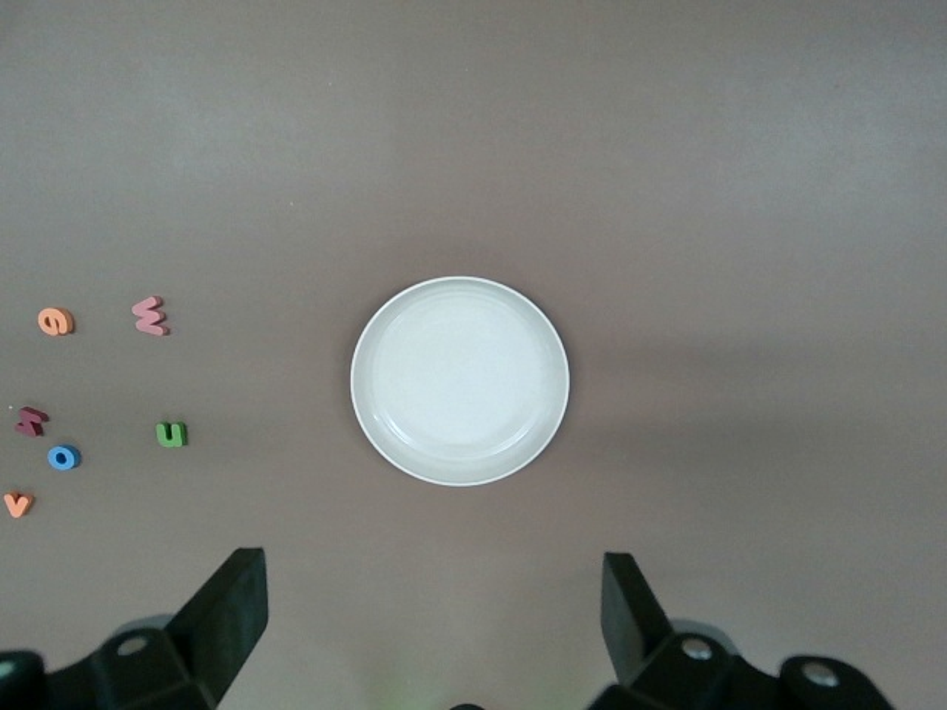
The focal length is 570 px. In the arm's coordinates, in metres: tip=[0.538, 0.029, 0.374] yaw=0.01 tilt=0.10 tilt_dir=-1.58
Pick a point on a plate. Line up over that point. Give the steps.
Plate: at (459, 363)
Spot straight below the gripper: (461, 336)
Offset right in the image ≈ -0.002 m
Offset up in the image ≈ -0.026 m
Image right, in the arm's axes = (cos(yaw), sin(yaw)) = (cos(0.01), sin(0.01)) = (1.000, 0.010)
Image up, in the arm's axes = (-sin(yaw), cos(yaw)) = (-0.010, 1.000)
Move = offset right × image right + offset up × image up = -0.002 × (1.000, 0.010) + (-0.026) × (-0.010, 1.000) = (-0.002, -0.026) m
Goal = tip + move = (0.538, 0.029) + (-0.002, -0.026) = (0.536, 0.003) m
Distance to move = √((-0.002)² + (-0.026)²) = 0.026 m
Lined up before moving (within 0.02 m)? 0.026 ≥ 0.02, so no
